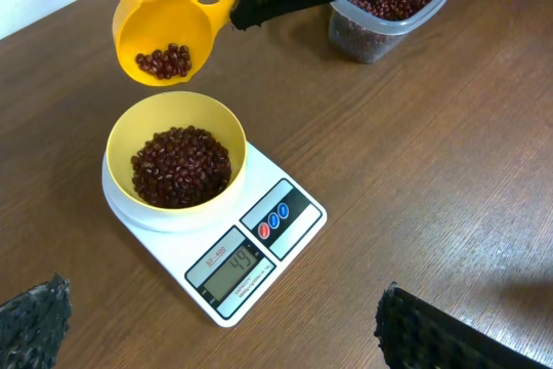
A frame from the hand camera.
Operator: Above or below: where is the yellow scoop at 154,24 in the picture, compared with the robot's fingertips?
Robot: Above
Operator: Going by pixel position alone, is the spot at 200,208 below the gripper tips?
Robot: No
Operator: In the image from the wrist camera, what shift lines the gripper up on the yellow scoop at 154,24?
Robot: Left by 1.9 in, then up by 2.8 in
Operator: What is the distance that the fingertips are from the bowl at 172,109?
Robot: About 10.1 in
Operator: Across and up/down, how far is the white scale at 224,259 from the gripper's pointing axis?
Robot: Left by 0.1 in, then down by 4.9 in
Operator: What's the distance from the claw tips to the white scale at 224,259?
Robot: About 8.5 in
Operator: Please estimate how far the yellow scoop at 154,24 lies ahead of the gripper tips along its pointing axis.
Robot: About 6.5 in
